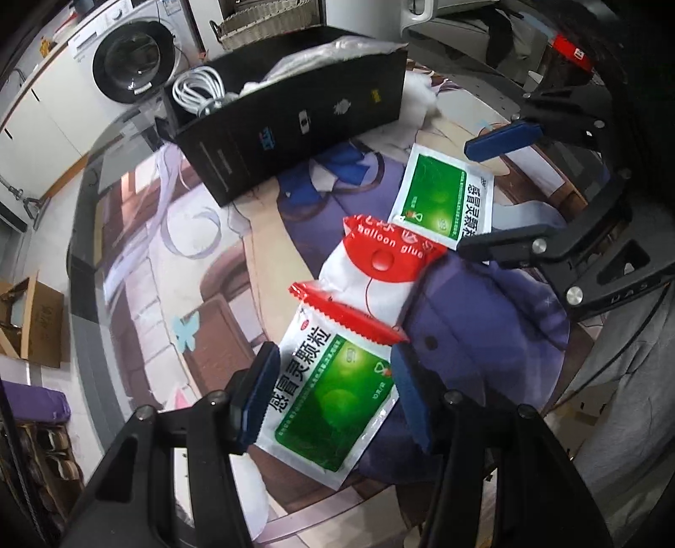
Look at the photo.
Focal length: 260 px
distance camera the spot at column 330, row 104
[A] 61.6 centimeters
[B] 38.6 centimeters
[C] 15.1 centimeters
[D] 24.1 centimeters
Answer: C
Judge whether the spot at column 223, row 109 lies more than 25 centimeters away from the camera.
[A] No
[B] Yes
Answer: A
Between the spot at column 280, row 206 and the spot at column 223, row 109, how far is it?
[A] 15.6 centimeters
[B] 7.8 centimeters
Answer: B
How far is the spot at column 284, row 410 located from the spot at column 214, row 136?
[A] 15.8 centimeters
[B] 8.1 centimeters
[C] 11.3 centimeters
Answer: A
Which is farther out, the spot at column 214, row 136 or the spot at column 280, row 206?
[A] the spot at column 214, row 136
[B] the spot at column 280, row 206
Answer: B
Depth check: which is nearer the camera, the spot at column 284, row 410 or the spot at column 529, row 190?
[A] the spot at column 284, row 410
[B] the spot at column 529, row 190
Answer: A
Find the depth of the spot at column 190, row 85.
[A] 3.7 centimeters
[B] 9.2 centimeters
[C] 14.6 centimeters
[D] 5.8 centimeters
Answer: C
